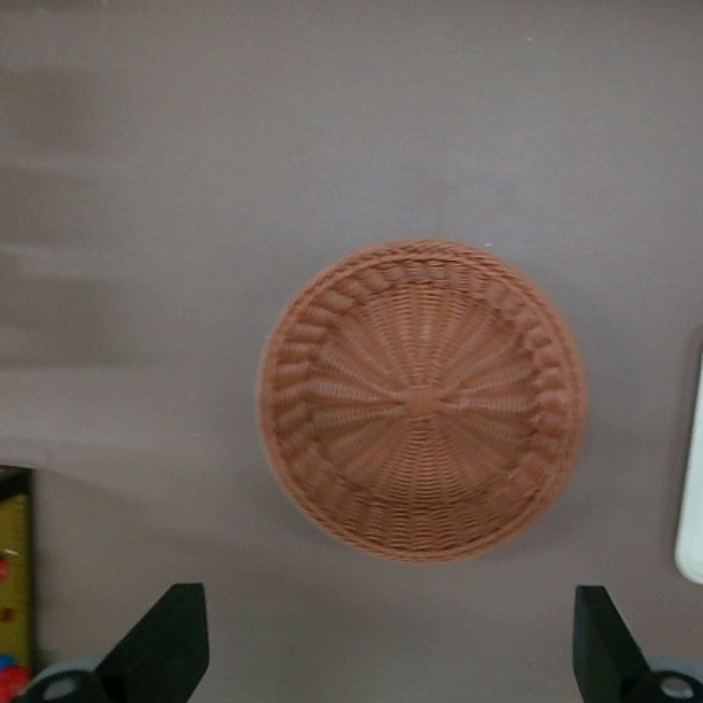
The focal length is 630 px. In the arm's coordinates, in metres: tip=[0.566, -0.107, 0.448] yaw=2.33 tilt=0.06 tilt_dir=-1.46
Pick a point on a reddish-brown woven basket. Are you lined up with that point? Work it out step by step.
Reddish-brown woven basket: at (425, 393)
Spot straight below the gripper: (447, 389)
Error right in the picture: about -0.021 m
Error up in the picture: about -0.003 m
Picture right, in the arm's axes = (cos(yaw), sin(yaw)) = (cos(2.33), sin(2.33)) = (-0.688, 0.725)
Picture up, in the arm's axes = (-sin(yaw), cos(yaw)) = (-0.725, -0.688)
Move = error right * picture right + error up * picture up = -0.021 * (-0.688, 0.725) + (-0.003) * (-0.725, -0.688) = (0.017, -0.013) m
Target = tip + move = (0.566, -0.107) + (0.017, -0.013) = (0.583, -0.120) m
Length of the move = sqrt(0.017^2 + (-0.013)^2) = 0.021 m
Lined up (within 0.02 m)? 0.021 >= 0.02, so no
